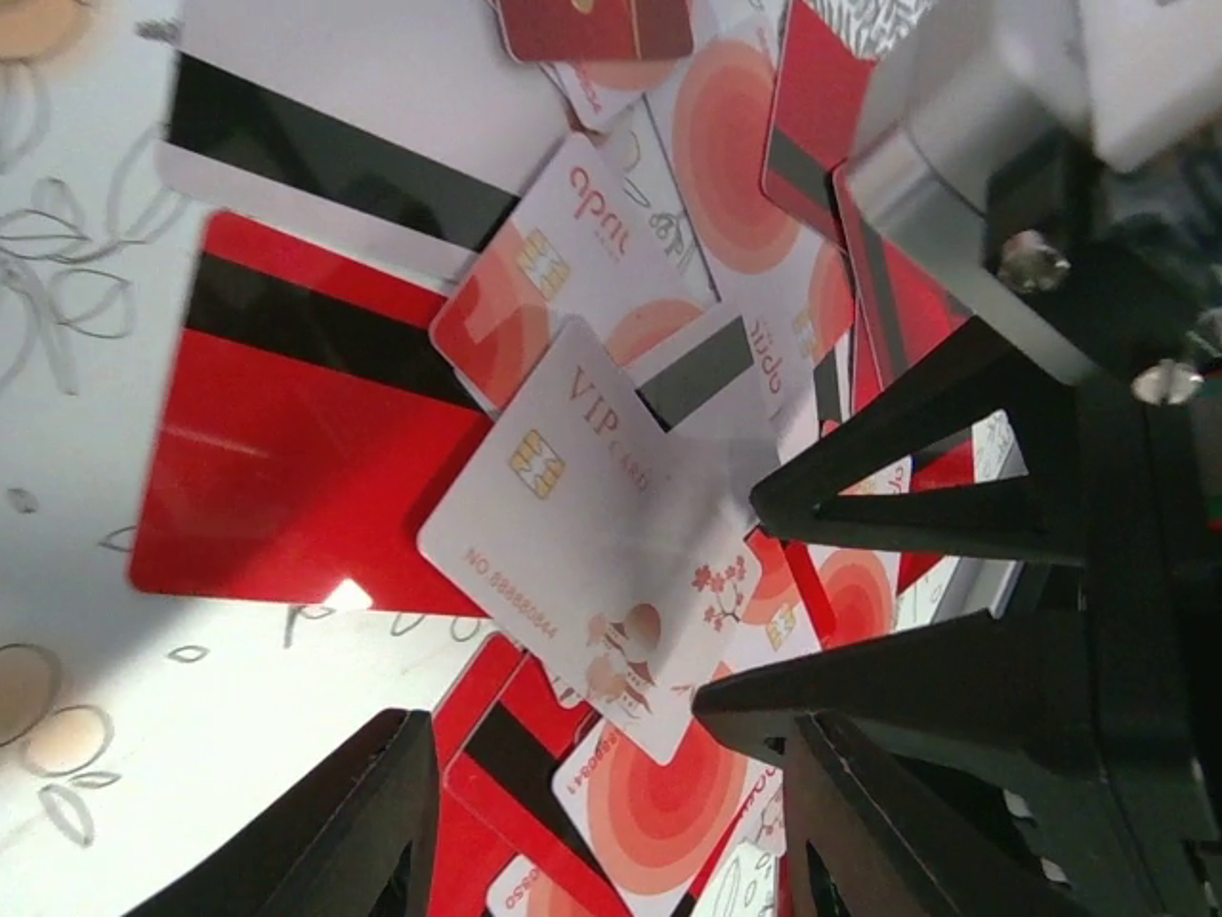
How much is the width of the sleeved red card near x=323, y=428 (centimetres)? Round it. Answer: Just about 5 centimetres.
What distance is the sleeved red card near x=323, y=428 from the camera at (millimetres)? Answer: I'd say 128 millimetres.
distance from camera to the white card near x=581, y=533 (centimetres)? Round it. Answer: Roughly 17 centimetres from the viewpoint.
